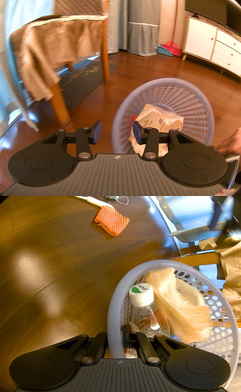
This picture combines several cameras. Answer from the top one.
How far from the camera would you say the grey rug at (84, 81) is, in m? 0.681
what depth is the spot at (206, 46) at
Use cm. 85.1
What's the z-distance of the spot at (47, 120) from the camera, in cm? 43.8
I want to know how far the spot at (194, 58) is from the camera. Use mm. 1155
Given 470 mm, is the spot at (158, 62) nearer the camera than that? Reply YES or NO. NO
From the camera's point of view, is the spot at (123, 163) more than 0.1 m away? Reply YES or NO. NO
